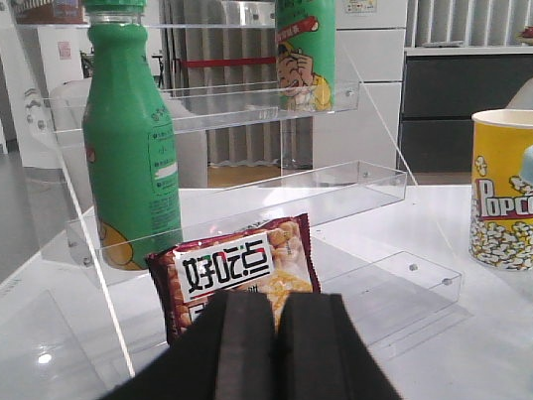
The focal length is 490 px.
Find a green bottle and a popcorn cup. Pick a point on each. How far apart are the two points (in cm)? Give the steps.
Green bottle: at (131, 149), depth ≈ 35.1 cm
Popcorn cup: at (511, 190), depth ≈ 54.9 cm
Difference across the image ≈ 36.7 cm
Depth difference = 54.9 - 35.1 = 19.8 cm
Total distance = √(difference across the image² + depth difference²) = √(36.7² + 19.8²) = 41.7 cm
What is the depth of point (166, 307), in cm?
35.0
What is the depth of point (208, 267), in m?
0.359
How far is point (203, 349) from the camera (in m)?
0.087
